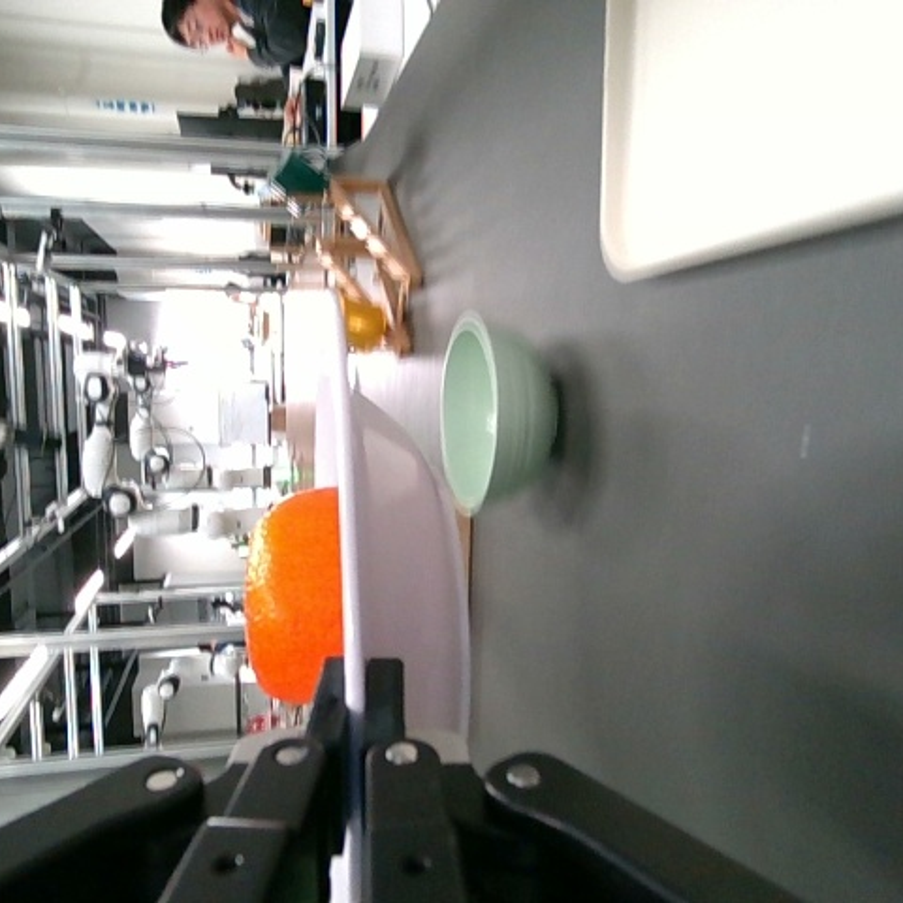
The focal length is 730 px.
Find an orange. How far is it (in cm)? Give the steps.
Location: (294, 593)
Opposite edges: (289, 496), (296, 705)
Apparent size = √((296 - 289)² + (705 - 496)²) = 209 px
True size ≈ 5.8 cm
Distance = focal length × true size / apparent size = 730 × 5.8 / 209 = 20.3 cm
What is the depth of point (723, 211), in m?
0.309
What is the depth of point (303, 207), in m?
1.078
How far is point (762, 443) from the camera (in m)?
0.294
